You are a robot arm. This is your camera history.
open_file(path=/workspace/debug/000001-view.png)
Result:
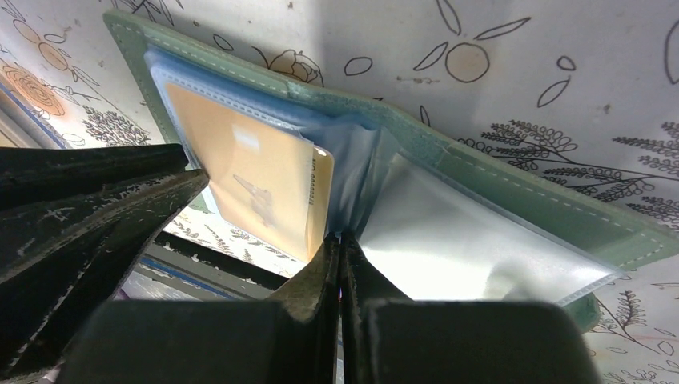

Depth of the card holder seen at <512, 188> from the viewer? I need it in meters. 0.092 meters
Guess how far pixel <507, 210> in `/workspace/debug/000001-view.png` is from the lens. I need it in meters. 0.098 meters
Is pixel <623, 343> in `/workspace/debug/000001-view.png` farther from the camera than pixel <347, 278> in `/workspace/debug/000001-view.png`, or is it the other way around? pixel <623, 343> in `/workspace/debug/000001-view.png`
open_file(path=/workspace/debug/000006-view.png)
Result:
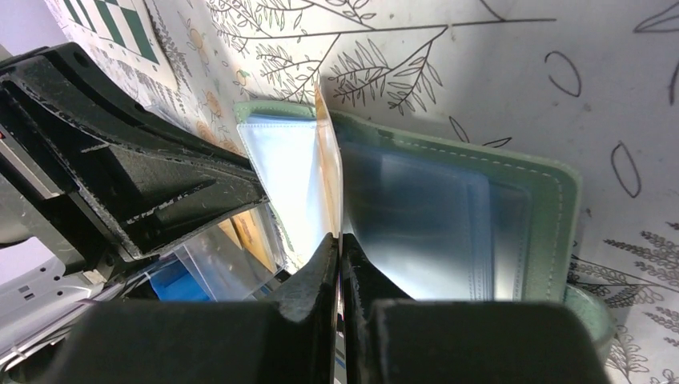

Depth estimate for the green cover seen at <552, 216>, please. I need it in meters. 0.090 meters
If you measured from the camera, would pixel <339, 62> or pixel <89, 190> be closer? pixel <339, 62>
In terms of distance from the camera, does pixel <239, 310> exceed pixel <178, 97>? no
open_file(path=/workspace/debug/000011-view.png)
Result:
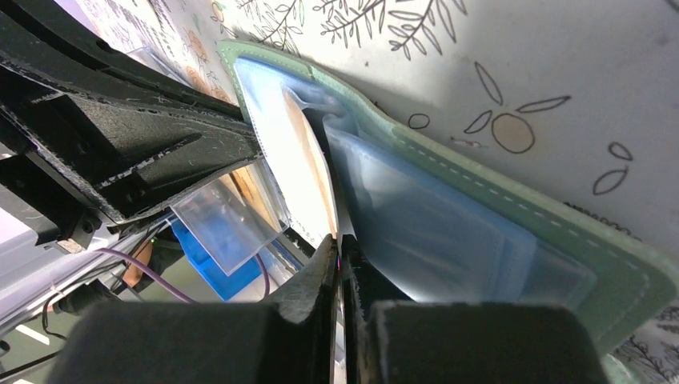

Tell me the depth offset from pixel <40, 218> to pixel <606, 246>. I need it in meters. -0.074 meters
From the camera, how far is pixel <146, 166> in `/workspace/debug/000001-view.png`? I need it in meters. 0.123 meters
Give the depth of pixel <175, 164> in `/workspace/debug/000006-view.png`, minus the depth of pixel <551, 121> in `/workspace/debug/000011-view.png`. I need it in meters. 0.109 meters
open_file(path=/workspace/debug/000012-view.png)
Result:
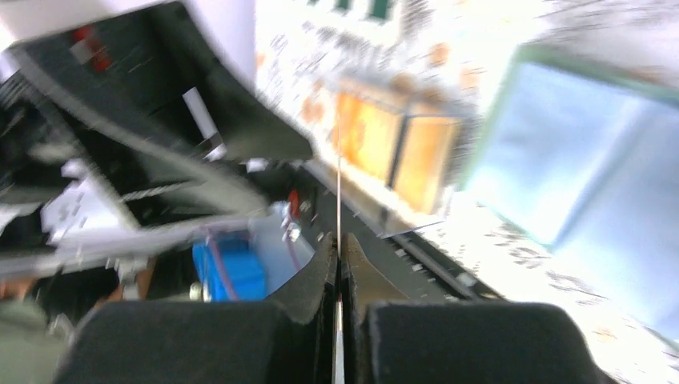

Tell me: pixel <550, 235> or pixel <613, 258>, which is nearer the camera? pixel <613, 258>
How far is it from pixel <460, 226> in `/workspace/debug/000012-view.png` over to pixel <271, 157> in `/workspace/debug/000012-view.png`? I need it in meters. 0.160 meters
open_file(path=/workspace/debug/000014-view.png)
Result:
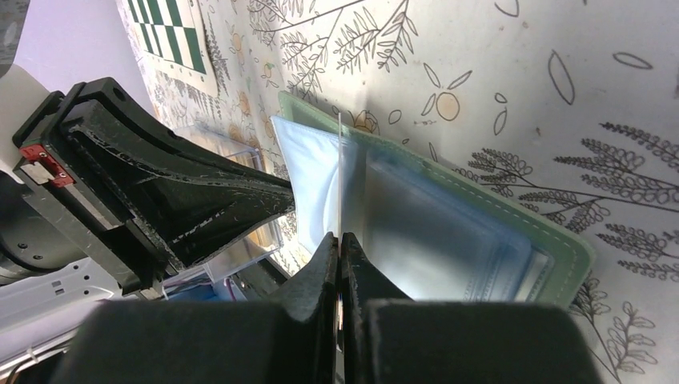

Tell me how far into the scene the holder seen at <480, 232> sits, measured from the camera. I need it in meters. 0.106 meters
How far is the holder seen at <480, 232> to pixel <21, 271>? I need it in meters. 0.212 meters
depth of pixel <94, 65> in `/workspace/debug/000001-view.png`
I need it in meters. 0.125 meters
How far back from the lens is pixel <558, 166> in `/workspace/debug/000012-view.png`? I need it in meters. 0.193 meters
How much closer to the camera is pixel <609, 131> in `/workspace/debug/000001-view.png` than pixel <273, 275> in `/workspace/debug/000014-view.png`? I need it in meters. 0.296 meters
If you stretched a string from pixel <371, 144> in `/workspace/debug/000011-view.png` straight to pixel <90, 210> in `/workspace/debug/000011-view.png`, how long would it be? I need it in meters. 0.135 meters
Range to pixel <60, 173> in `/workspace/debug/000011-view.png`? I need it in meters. 0.137 meters
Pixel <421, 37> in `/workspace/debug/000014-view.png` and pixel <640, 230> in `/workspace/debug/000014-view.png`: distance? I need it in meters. 0.079 meters
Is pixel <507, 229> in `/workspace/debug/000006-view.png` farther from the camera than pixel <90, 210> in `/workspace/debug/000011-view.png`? no
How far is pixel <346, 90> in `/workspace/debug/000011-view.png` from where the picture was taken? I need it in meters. 0.102 meters
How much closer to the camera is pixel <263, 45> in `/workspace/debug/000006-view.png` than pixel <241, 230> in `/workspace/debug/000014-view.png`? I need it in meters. 0.062 meters
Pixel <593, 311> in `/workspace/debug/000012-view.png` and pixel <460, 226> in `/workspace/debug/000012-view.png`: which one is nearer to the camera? pixel <593, 311> in `/workspace/debug/000012-view.png`
